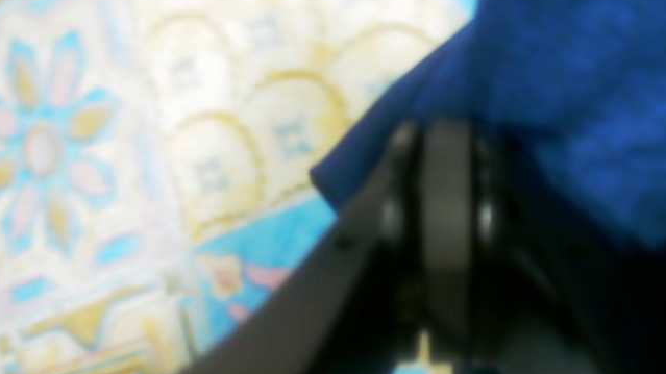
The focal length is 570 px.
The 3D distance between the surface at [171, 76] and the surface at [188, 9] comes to 2cm.
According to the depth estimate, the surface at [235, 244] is 16cm from the camera.
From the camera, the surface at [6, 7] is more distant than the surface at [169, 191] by 3cm.
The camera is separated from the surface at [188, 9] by 17cm.
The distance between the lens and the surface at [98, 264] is 19cm.
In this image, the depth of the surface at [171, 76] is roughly 17cm.
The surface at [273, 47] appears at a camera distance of 15cm.
